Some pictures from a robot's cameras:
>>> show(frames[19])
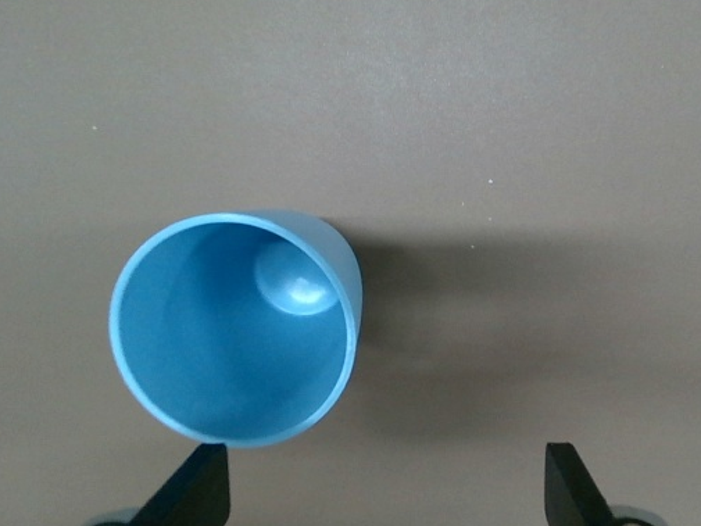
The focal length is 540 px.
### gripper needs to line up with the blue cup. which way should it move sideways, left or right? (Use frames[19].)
left

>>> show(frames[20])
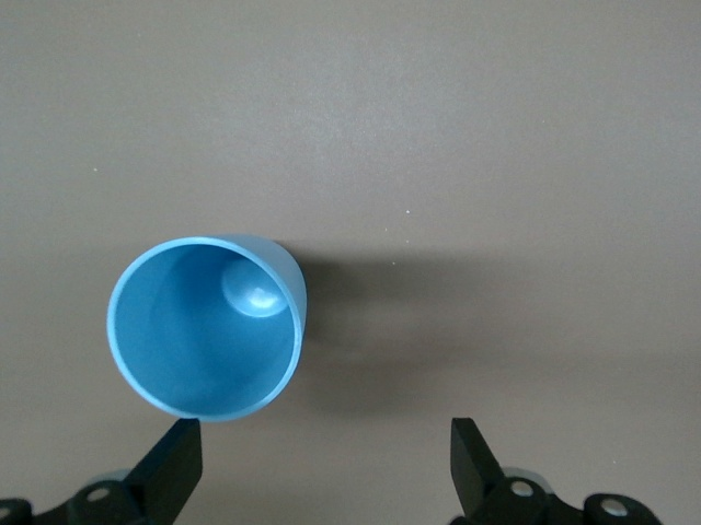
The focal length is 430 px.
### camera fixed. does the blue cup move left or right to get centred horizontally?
right

